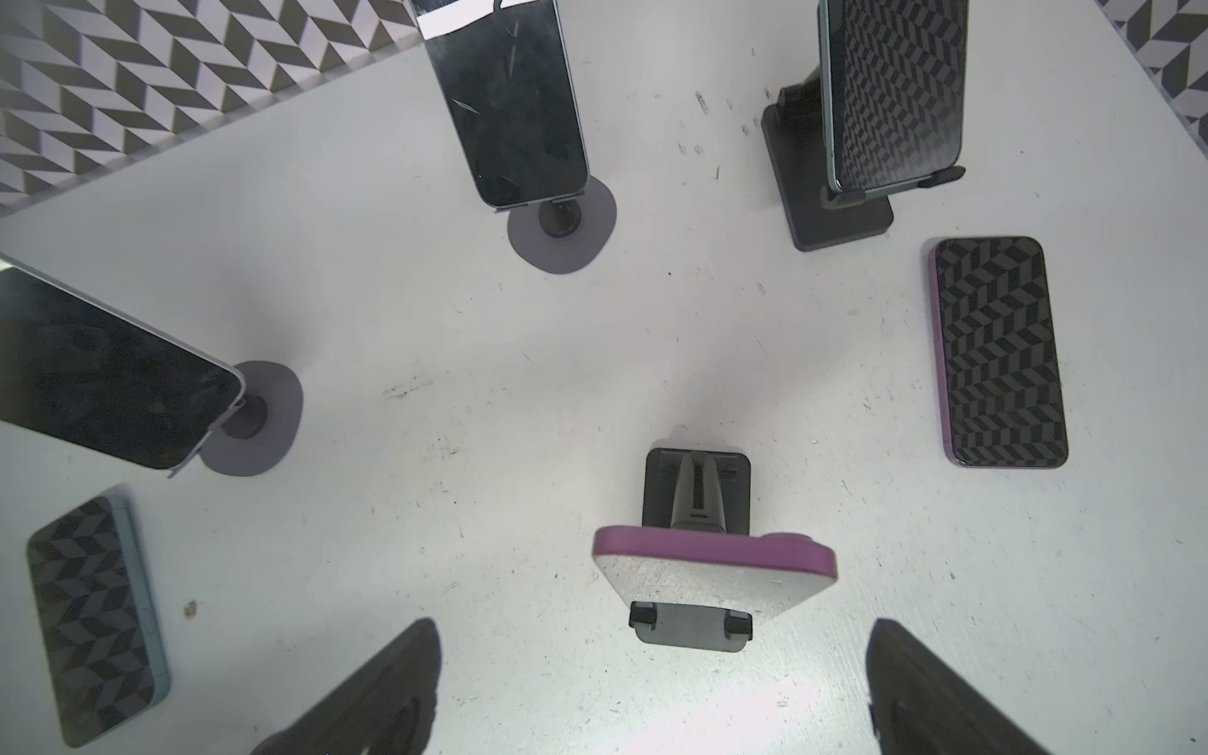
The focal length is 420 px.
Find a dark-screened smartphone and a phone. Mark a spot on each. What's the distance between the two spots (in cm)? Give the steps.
Dark-screened smartphone: at (497, 51), depth ≈ 22.2 cm
Phone: at (1000, 402), depth ≈ 26.8 cm
Offset in the image plane ≈ 34.9 cm
Depth offset = 26.8 - 22.2 = 4.6 cm
Total distance = √(offset in the image plane² + depth offset²) = √(34.9² + 4.6²) = 35.2 cm
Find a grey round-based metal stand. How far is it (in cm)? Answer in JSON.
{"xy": [249, 444], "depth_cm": 32.4}
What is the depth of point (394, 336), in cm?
33.0
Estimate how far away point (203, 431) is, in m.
0.263
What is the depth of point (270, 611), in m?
0.302
